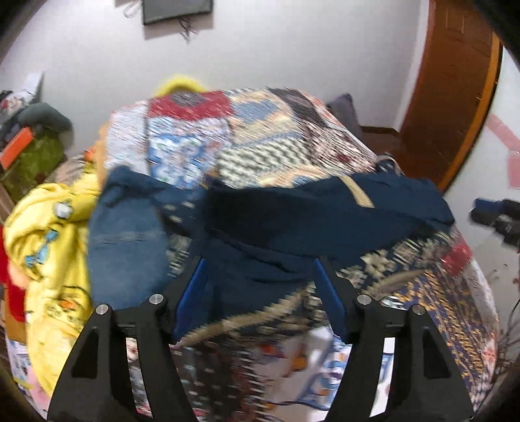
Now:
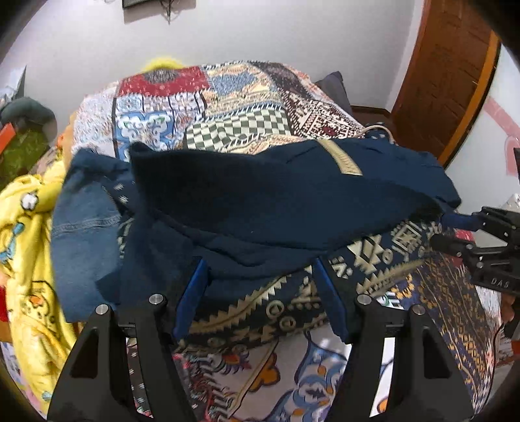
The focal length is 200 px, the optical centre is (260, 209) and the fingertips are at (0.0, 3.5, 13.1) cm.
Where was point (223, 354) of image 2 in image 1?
[259, 347]
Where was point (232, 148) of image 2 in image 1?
[262, 176]
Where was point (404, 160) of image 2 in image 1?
[409, 189]
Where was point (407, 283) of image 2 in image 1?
[407, 289]
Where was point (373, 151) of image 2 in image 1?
[382, 184]
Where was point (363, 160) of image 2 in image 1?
[375, 193]
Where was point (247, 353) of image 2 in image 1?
[281, 344]
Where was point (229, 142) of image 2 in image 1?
[258, 170]
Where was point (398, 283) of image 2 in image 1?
[400, 289]
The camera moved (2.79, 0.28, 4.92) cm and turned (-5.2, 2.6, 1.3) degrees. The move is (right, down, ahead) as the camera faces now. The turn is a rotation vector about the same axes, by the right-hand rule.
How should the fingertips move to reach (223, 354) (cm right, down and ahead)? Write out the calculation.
Match in image 1: (259, 347)
Lens distortion: too large to triangulate
Estimated depth ~ 13.9 cm
Right of the camera ~ -3.3 cm
Down from the camera ~ 12.8 cm
Offset = (right, down, depth) - fingertips = (-3.3, 12.8, 13.9) - (0.0, 3.5, 13.1) = (-3.3, 9.3, 0.8) cm
If I closed now, would that point be between the fingertips? no
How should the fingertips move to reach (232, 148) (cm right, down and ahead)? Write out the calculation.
Match in image 1: (262, 176)
Lens distortion: small
With the camera's turn undone = (262, 176) rotated by (5.2, -2.6, -1.3) degrees = (252, 157)
Parallax in x = 252 - 232 = 20 px
Pixels from centre = 252 - 260 = -8 px
Depth = (focal length * move right - pixels from centre * move ahead) / parallax = (200 * 2.79 - (-8) * 4.92) / 20 = (558 - (-39.36)) / 20 = 597.36 / 20 = 29.9 cm
Right of the camera ~ -4.3 cm
Down from the camera ~ -9.5 cm
Offset = (right, down, depth) - fingertips = (-4.3, -9.5, 29.9) - (0.0, 3.5, 13.1) = (-4.3, -13.0, 16.8) cm
If I closed now, would that point be between the fingertips? no
